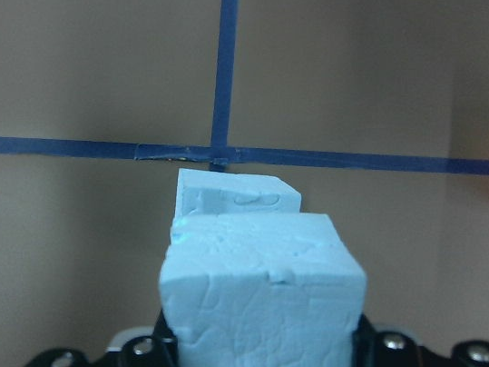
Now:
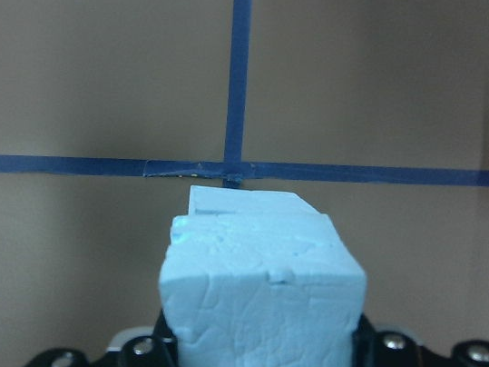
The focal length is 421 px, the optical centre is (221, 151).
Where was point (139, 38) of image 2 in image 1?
[132, 28]
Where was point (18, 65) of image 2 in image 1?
[16, 52]
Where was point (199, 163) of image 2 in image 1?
[187, 148]
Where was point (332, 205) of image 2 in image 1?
[313, 189]
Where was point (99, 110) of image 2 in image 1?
[93, 96]
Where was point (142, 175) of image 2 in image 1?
[134, 158]
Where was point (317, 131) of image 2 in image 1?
[298, 119]
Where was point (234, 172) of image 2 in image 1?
[220, 156]
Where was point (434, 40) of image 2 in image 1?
[408, 36]
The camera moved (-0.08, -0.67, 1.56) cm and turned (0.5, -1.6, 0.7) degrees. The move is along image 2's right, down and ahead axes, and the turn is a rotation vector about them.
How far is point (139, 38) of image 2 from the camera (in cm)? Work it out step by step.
Match in image 1: (132, 28)
Lens distortion: small
With the camera's turn undone = (132, 28) rotated by (-0.5, 1.6, -0.7) degrees = (143, 34)
Disparity in x = 143 - 139 = 4 px, too small to triangulate
Depth by eye ≈ 23.6 cm
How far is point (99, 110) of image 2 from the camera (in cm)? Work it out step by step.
Match in image 1: (93, 96)
Lens distortion: small
With the camera's turn undone = (93, 96) rotated by (-0.5, 1.6, -0.7) degrees = (105, 102)
Disparity in y = 102 - 110 = -8 px, too small to triangulate
Depth by eye ≈ 23.8 cm
